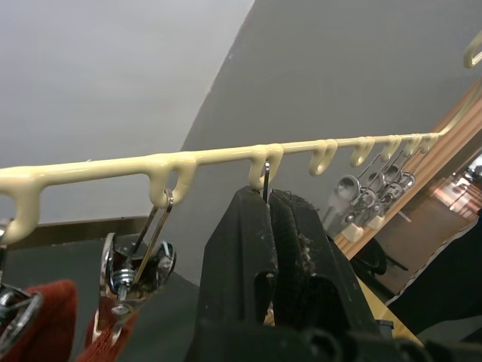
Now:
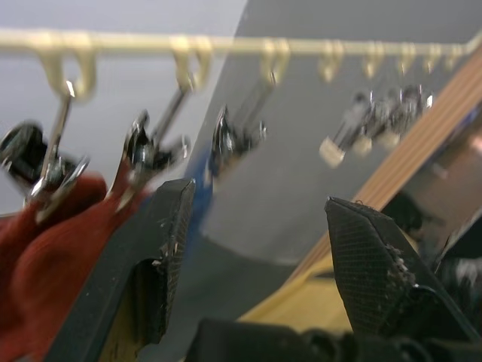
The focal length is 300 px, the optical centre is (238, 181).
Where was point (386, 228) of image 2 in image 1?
on the gripper
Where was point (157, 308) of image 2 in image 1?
on the gripper
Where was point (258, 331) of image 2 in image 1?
on the gripper
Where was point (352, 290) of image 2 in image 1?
on the gripper
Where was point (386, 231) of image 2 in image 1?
on the gripper
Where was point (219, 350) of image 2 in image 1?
on the gripper
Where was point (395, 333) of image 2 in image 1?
on the gripper
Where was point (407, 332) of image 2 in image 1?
on the gripper
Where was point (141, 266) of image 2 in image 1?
on the gripper
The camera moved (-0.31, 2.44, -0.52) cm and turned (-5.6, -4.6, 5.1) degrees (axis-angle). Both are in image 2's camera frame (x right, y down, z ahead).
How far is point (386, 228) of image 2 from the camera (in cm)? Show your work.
Same point in image 1: it moves with the camera, so can't triangulate
Depth ≈ 7.8 cm
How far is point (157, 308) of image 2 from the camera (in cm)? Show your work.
Same point in image 1: it moves with the camera, so can't triangulate
Depth ≈ 6.7 cm
